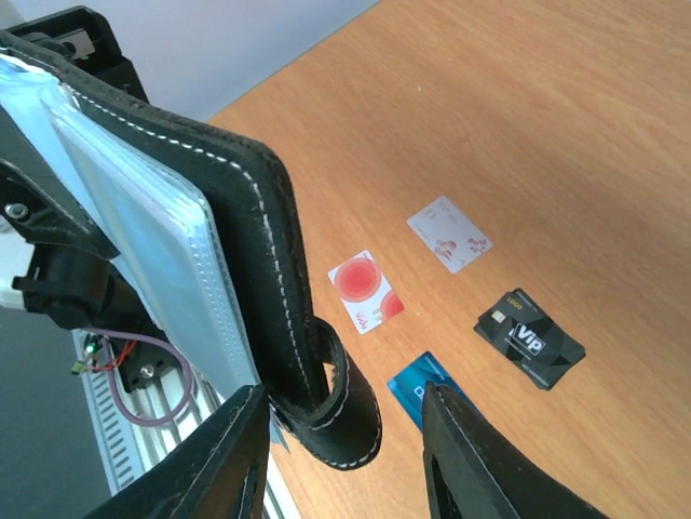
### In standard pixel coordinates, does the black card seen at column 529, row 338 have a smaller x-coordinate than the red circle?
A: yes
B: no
B: no

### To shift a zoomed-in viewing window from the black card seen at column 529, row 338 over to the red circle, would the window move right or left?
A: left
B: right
A: left

